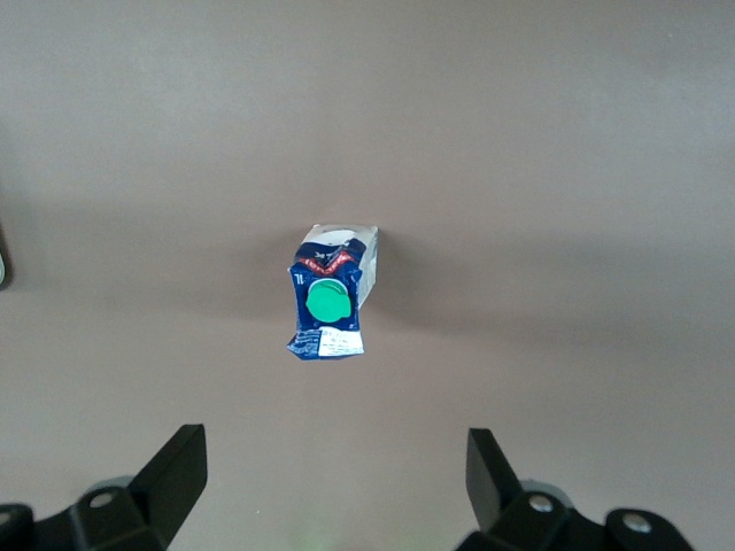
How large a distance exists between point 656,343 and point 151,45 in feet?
2.214

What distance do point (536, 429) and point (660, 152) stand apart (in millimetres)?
362

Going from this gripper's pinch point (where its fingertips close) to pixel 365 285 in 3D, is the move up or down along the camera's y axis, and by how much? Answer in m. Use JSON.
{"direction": "up", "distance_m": 0.052}

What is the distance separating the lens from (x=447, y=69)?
0.464m

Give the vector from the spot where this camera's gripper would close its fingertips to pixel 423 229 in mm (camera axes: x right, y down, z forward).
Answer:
(71, -115, 350)

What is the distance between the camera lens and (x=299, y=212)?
20.44 inches

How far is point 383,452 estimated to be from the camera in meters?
0.604

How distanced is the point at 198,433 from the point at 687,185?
54.4 centimetres

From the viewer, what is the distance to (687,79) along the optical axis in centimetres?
45.1

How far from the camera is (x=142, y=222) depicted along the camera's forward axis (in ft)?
1.762

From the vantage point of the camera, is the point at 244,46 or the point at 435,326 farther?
the point at 435,326

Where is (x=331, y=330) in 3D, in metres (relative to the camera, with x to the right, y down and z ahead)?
(-0.032, 0.043, 0.361)

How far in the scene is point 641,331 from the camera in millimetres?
529

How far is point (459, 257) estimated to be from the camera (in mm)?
520

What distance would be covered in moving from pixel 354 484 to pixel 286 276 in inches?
12.41

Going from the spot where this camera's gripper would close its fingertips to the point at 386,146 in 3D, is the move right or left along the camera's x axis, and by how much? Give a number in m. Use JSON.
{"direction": "right", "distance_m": 0.028}

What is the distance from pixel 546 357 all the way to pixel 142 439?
1.845ft

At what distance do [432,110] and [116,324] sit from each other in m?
0.478

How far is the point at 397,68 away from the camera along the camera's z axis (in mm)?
468

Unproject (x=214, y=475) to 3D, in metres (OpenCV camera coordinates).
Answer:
(-0.226, 0.287, 0.637)

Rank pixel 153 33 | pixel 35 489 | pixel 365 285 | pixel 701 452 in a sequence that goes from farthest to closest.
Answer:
pixel 35 489, pixel 701 452, pixel 153 33, pixel 365 285

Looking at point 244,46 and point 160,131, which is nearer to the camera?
point 244,46

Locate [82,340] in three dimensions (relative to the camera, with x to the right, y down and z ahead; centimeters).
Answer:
(-38.6, 8.4, 58.9)

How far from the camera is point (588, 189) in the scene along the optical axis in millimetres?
488

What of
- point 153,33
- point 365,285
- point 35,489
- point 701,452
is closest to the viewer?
point 365,285

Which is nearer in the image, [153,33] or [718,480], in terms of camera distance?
[153,33]

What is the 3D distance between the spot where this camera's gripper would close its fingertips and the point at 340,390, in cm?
42.9
